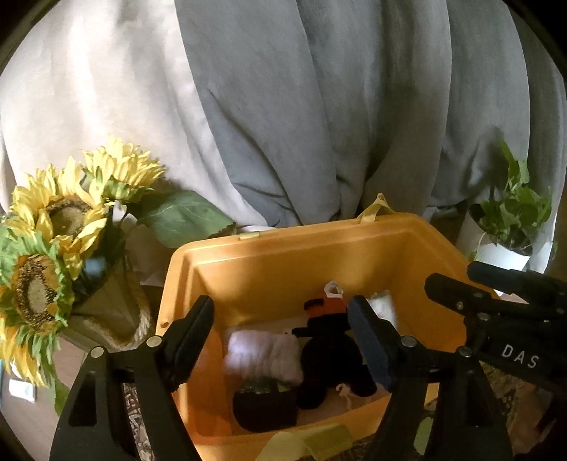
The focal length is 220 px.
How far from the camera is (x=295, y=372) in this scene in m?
0.190

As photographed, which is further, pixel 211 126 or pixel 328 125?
pixel 211 126

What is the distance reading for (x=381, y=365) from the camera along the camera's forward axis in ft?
0.218

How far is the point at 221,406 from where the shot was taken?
6.38 inches

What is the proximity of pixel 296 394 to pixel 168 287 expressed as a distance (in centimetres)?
15.9

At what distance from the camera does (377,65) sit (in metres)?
0.184

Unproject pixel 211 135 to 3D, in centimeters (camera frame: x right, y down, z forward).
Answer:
(-10.1, -15.5, 28.2)

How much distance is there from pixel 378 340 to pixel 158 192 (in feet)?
0.812

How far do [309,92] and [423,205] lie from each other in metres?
0.247

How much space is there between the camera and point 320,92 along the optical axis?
19.6 cm

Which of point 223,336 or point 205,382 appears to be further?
point 223,336

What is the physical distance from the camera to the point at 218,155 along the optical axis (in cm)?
30.1

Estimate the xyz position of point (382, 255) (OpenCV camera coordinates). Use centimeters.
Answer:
(12.8, 1.8, 25.4)

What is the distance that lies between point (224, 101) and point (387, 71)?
209 mm

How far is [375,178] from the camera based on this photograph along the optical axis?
0.881 feet

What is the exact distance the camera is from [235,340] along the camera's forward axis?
213mm

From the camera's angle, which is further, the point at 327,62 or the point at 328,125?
the point at 328,125

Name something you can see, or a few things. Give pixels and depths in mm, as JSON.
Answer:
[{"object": "black beanie", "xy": [264, 408], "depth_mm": 151}, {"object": "black plush", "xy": [330, 358], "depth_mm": 196}]
